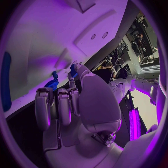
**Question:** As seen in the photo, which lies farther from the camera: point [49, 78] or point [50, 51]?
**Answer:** point [49, 78]

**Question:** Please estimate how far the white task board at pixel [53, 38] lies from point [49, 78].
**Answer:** around 107 millimetres

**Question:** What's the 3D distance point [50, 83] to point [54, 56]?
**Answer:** around 91 millimetres

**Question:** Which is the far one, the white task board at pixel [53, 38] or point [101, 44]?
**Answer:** point [101, 44]

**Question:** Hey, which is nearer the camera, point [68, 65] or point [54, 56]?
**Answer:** point [54, 56]

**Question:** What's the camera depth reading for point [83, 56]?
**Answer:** around 155 millimetres

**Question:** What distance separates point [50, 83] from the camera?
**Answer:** around 136 millimetres

